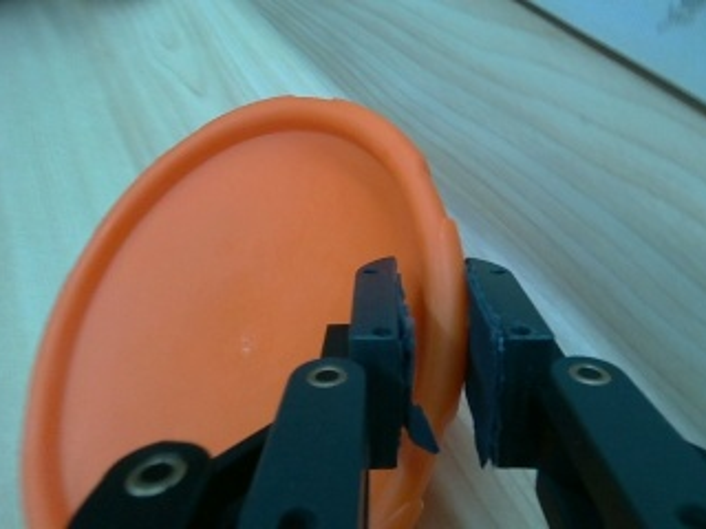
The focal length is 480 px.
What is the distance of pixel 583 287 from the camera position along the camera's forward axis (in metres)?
0.134

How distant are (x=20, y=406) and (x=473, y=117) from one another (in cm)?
19.0

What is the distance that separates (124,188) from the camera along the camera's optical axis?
8.43 inches

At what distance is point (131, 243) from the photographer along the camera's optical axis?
184 mm

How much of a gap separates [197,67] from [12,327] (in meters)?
0.144

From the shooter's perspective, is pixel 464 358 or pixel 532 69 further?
pixel 532 69

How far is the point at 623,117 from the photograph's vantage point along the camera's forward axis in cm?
15.9

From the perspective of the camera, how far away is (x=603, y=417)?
0.056m

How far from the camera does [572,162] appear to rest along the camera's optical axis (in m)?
0.156

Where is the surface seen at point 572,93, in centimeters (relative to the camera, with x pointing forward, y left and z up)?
(17.1, -8.1, 6.3)

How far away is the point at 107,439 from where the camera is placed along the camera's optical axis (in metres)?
0.143

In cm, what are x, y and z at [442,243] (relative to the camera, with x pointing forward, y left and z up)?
(9.4, -1.8, 0.4)

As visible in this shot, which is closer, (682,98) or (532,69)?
(682,98)

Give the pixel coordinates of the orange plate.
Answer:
(223,331)

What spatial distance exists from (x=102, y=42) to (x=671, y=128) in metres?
0.295

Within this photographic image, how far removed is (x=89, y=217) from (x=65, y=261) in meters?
0.021

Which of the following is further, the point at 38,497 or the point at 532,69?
the point at 532,69

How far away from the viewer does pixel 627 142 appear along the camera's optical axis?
0.154 meters
